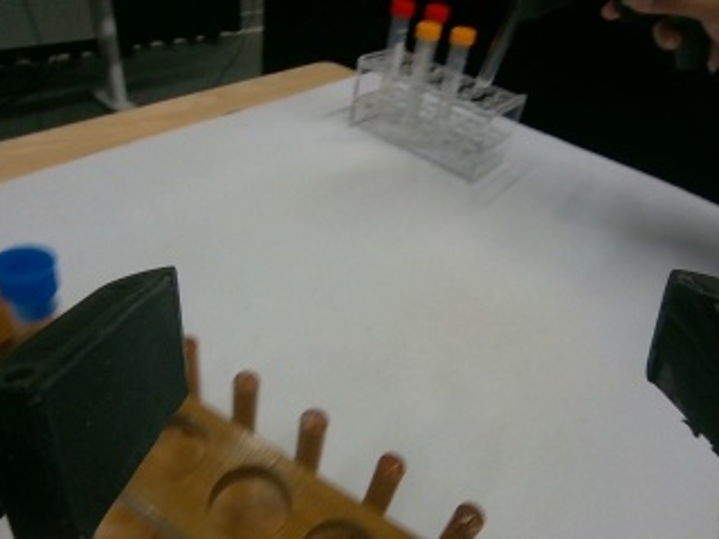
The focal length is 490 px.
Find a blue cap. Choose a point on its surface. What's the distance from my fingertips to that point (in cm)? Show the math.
Where the fingertips would meet: at (412, 302), depth ≈ 11.4 cm
Blue cap: at (25, 263), depth ≈ 14.3 cm
Forward = object depth - fingertip depth = 14.3 - 11.4 = 2.9 cm
Right of the fingertips ≈ -11.1 cm
Down from the fingertips ≈ -0.9 cm
Distance = sqrt(forward^2 + right^2 + down^2) = sqrt(2.9^2 + (-11.1)^2 + (-0.9)^2) = 11.5 cm
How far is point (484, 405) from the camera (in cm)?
28.1
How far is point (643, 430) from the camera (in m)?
0.29
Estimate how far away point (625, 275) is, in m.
0.41
